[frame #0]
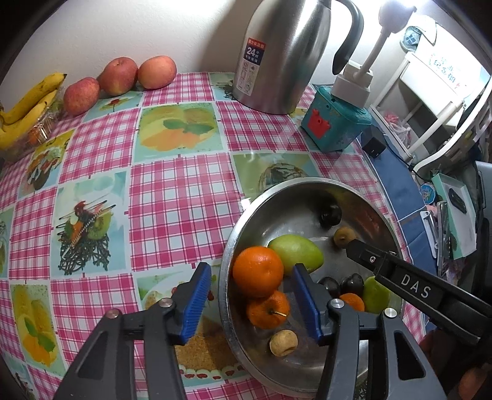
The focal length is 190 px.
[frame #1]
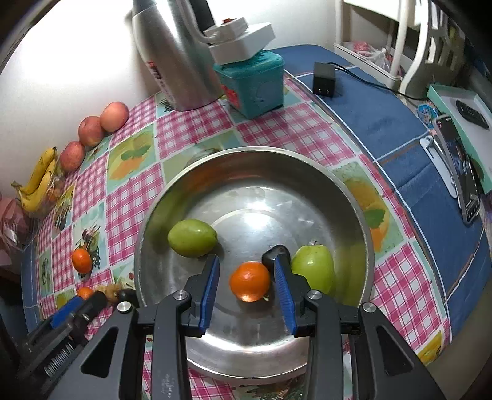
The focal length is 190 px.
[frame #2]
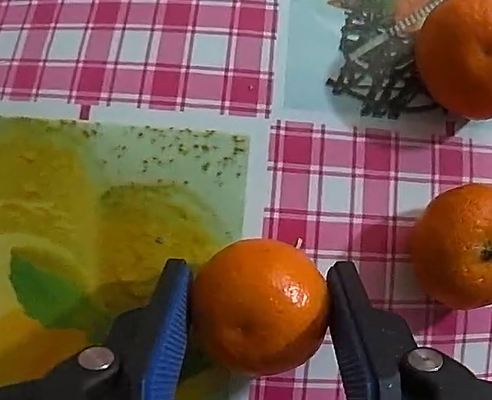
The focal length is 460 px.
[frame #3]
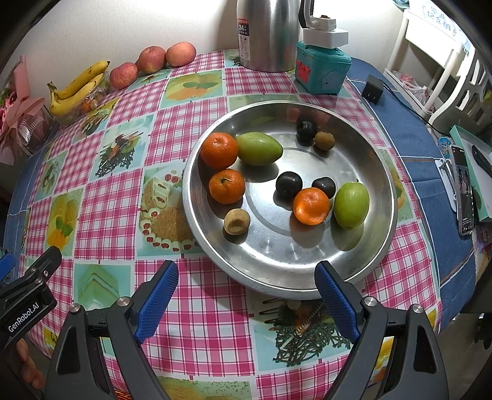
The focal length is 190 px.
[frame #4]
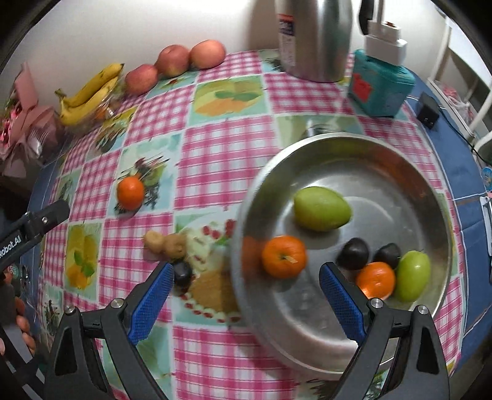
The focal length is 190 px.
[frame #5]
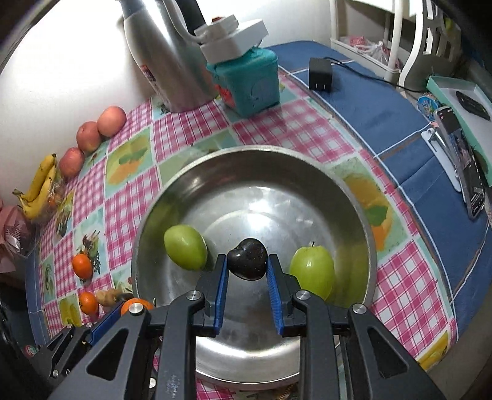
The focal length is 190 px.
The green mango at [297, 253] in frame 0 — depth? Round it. 15 cm.
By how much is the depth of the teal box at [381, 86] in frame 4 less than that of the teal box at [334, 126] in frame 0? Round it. 7 cm.
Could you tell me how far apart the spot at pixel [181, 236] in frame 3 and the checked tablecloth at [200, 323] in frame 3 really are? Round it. 9 cm.
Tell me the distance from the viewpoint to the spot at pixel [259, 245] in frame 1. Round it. 19 cm.
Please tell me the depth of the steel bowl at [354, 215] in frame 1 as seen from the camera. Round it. 15 cm.
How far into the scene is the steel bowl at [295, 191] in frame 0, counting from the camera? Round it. 19 cm.
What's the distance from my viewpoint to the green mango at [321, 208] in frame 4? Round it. 14 cm.
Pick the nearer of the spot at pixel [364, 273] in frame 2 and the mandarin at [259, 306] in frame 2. The mandarin at [259, 306] in frame 2.
